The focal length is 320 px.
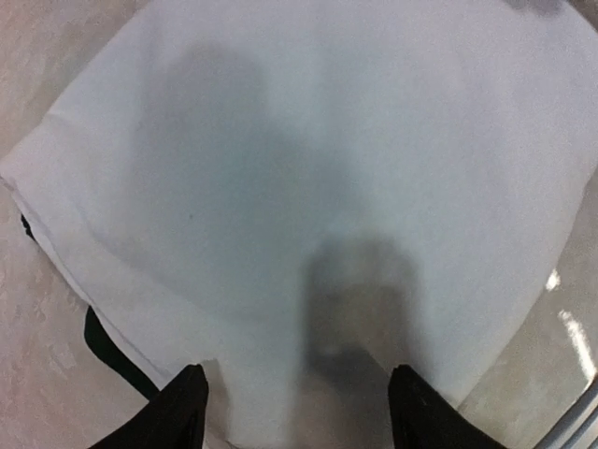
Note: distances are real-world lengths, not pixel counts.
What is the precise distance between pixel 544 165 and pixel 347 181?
8.8 centimetres

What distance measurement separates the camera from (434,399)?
0.07m

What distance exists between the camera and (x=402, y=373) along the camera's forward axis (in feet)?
0.28

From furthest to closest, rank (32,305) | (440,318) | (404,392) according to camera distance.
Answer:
1. (32,305)
2. (440,318)
3. (404,392)

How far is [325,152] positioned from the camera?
0.11 m

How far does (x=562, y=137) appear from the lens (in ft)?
0.35

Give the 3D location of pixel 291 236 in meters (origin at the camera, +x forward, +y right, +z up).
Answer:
(0.111, -0.002, -0.006)

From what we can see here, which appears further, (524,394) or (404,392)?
(524,394)

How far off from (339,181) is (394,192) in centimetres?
2.0

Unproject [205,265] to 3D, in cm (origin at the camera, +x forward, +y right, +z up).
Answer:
(11.2, -3.3, -1.7)

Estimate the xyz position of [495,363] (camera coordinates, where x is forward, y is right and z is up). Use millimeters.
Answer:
(118, 93, -67)

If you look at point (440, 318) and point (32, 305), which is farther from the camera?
point (32, 305)

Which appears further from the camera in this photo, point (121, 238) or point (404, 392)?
point (121, 238)

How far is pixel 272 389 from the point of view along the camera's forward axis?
4.15 inches

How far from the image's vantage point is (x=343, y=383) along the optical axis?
104 mm

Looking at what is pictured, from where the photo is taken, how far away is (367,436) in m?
0.10

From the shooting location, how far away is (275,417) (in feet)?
0.34

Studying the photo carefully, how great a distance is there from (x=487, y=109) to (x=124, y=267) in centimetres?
15.9

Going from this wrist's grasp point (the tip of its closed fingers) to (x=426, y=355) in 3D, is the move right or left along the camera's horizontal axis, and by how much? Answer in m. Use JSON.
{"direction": "right", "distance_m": 0.047}

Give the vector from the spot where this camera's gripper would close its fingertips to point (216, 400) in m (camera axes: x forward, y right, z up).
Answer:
(0.013, -0.031, -0.017)

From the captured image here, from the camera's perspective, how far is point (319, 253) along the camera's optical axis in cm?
10.9

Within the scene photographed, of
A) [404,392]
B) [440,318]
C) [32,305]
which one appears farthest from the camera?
[32,305]

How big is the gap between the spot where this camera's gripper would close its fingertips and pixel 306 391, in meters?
0.02

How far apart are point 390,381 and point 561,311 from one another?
0.10m

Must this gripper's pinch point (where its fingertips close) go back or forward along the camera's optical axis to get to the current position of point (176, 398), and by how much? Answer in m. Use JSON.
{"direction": "back", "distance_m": 0.022}

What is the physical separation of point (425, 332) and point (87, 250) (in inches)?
5.43
